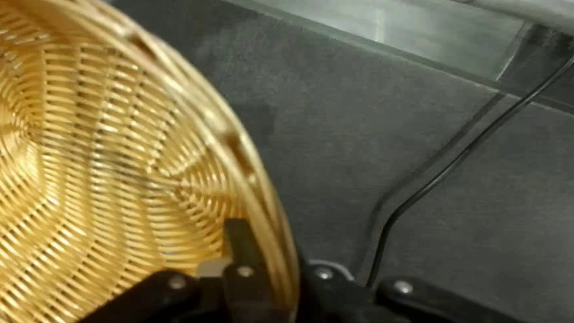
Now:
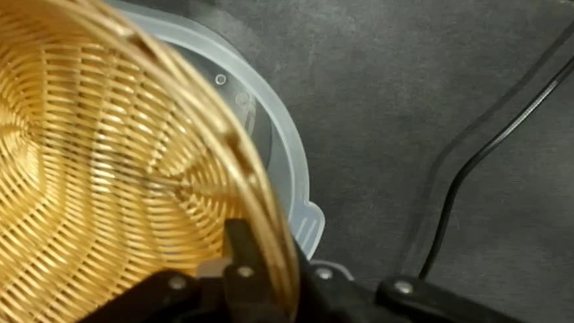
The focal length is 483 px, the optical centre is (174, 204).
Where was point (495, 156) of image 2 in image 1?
[427, 207]
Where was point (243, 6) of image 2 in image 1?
[218, 65]
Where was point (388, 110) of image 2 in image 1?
[335, 159]
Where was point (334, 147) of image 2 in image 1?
[290, 185]
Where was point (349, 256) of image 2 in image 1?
hidden
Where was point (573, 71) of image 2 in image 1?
[491, 142]
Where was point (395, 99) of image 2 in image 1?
[341, 150]
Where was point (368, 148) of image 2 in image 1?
[318, 189]
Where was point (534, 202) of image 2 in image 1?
[463, 250]
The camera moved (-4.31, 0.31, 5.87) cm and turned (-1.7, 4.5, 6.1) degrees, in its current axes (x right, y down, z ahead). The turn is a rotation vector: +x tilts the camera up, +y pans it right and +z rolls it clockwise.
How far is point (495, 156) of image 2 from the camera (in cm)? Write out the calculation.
In image 1: (427, 207)
Lens distortion: small
With the camera's turn undone = (427, 207) rotated by (1.7, -4.5, -6.1) degrees = (379, 169)
Shift in x = 379 - 495 = -116 px
Pixels from centre = 379 - 174 = 205 px
Depth = (focal length * move right - pixels from centre * move ahead) / shift = (483 * (-4.31) - 205 * 5.87) / (-116) = (-2081.73 - 1203.35) / (-116) = -3285.08 / (-116) = 28.3 cm
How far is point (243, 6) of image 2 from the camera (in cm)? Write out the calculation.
In image 1: (218, 65)
Lens distortion: small
With the camera's turn undone = (218, 65) rotated by (1.7, -4.5, -6.1) degrees = (164, 48)
Shift in x = 164 - 243 = -79 px
Pixels from centre = 164 - 174 = -10 px
Depth = (focal length * move right - pixels from centre * move ahead) / shift = (483 * (-4.31) - (-10) * 5.87) / (-79) = (-2081.73 - (-58.7)) / (-79) = -2023.03 / (-79) = 25.6 cm
